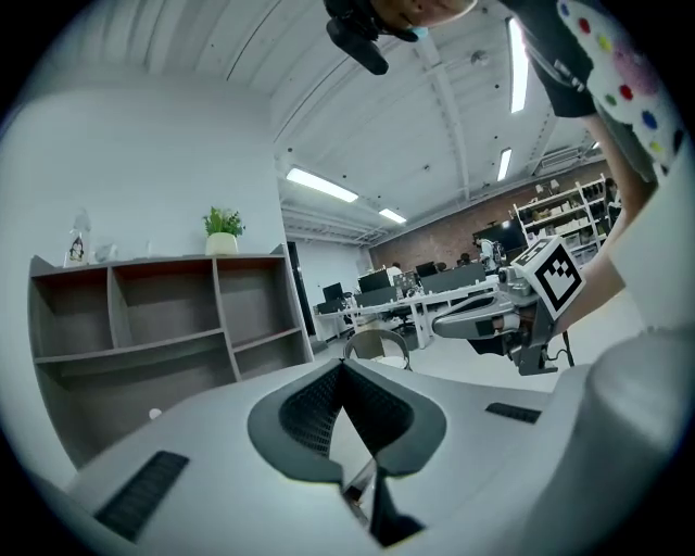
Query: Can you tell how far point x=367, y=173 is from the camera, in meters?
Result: 2.518 m
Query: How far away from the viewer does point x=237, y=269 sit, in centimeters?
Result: 55.5 cm
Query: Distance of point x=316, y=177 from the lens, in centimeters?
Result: 172.0 cm
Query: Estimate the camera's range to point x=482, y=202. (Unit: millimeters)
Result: 3785 mm
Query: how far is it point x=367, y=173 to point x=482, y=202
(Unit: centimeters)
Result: 386.1 cm
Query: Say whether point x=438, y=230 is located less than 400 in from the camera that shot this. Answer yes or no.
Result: yes
